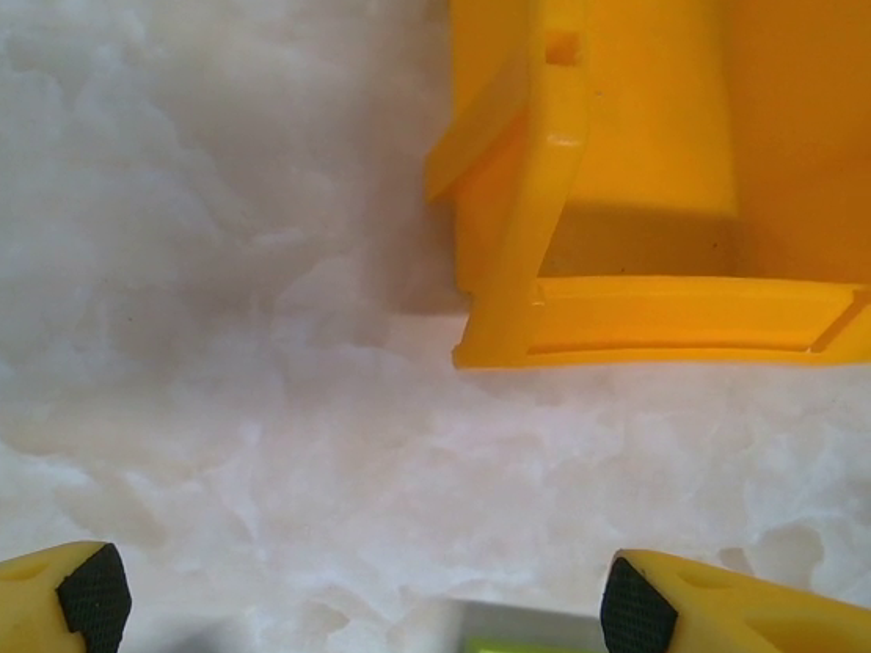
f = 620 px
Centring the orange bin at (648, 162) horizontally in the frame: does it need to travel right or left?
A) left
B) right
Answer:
A) left
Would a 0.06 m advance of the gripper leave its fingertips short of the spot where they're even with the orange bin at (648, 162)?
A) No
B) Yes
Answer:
B) Yes
